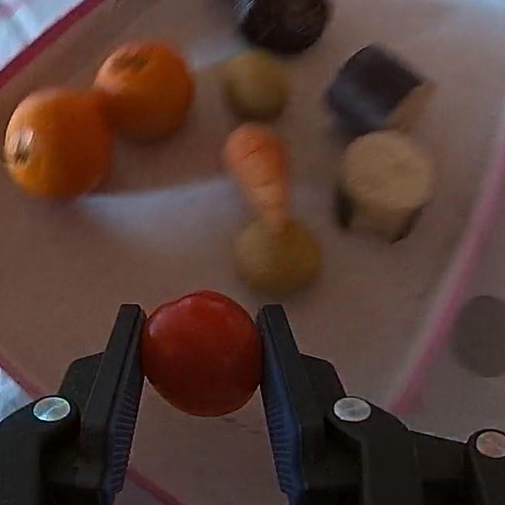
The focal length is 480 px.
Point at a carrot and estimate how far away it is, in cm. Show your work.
Location: (255, 155)
Endpoints: (241, 189), (287, 161)
Size in pixels = √((287 - 241)² + (189 - 161)²) = 54 px
True size ≈ 1.8 cm
Depth = focal length × true size / size in pixels = 480 × 1.8 / 54 = 16.0 cm
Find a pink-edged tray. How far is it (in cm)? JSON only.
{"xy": [35, 278], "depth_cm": 16.6}
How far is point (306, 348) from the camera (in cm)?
14.5
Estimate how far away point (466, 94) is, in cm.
19.4
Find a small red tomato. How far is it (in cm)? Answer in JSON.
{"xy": [199, 345], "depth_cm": 9.9}
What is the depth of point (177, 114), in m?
0.176
